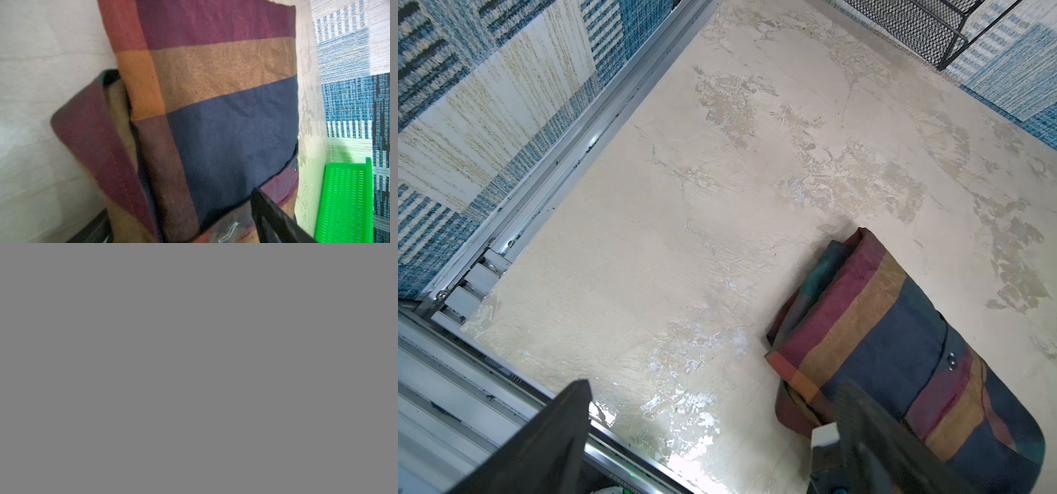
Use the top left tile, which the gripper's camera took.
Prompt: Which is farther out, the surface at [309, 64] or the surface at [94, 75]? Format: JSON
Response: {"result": "surface at [309, 64]"}

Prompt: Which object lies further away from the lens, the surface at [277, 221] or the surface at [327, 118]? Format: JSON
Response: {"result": "surface at [327, 118]"}

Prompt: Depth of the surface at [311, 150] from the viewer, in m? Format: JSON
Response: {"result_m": 0.377}

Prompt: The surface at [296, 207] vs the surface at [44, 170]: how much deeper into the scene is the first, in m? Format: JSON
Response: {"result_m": 0.234}

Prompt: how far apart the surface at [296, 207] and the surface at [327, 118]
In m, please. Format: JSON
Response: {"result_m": 0.398}

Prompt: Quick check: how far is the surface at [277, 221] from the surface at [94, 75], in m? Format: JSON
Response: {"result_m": 0.120}

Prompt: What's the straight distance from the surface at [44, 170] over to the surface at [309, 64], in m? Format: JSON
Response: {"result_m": 0.505}

